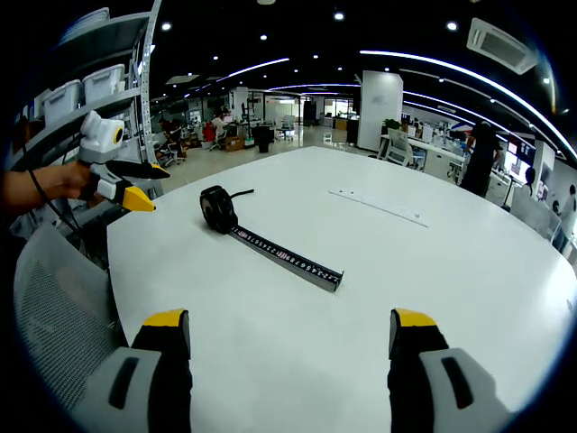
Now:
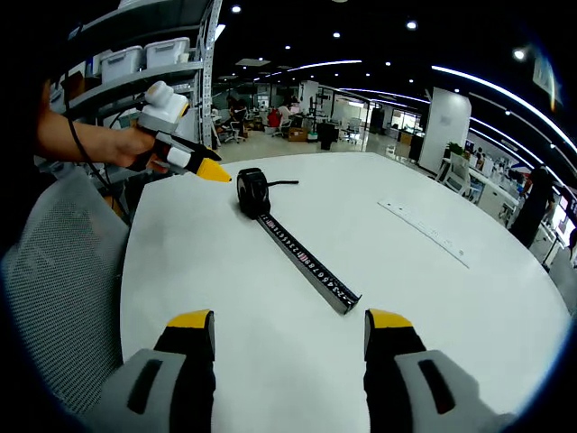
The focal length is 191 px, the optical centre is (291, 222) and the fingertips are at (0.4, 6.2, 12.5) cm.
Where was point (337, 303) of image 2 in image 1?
[325, 284]
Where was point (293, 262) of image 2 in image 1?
[275, 262]
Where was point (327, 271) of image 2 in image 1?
[307, 260]
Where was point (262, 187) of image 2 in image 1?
[227, 202]
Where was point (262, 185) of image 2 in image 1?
[226, 200]
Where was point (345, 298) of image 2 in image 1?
[331, 277]
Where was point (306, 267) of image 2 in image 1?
[289, 262]
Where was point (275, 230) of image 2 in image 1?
[249, 238]
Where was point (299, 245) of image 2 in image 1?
[276, 246]
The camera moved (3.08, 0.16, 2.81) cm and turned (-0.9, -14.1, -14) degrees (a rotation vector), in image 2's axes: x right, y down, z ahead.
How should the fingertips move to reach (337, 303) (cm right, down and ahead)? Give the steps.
Same point in image 1: (325, 284)
Lens distortion: too large to triangulate
Estimated depth ≈ 21.1 cm
Right of the camera ≈ 5.6 cm
Down from the camera ≈ 9.8 cm
From the fingertips = (right, down, depth) − fingertips = (5.6, 9.8, 21.1) − (0.4, 6.2, 12.5) = (5.2, 3.6, 8.6) cm
If I closed now, would that point be between the fingertips? no
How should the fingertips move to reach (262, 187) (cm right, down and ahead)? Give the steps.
Same point in image 1: (227, 202)
Lens distortion: too large to triangulate
Estimated depth ≈ 34.4 cm
Right of the camera ≈ -5.2 cm
Down from the camera ≈ -6.5 cm
From the fingertips = (right, down, depth) − fingertips = (-5.2, -6.5, 34.4) − (0.4, 6.2, 12.5) = (-5.6, -12.7, 21.9) cm
If I closed now, would that point be between the fingertips? no
